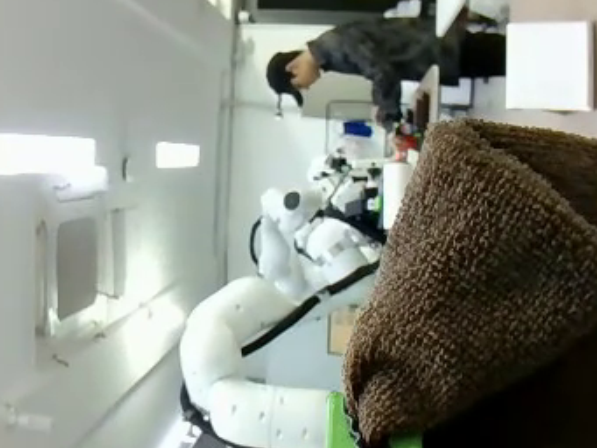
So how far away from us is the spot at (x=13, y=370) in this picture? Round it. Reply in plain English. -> I'd say 2.6 metres.
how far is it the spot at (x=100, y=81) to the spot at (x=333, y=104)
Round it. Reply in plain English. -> About 2.9 metres apart.
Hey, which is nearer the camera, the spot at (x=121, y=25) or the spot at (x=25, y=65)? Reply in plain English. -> The nearer one is the spot at (x=25, y=65).
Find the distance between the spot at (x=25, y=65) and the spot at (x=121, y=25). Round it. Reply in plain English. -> About 1.1 metres, straight-line.
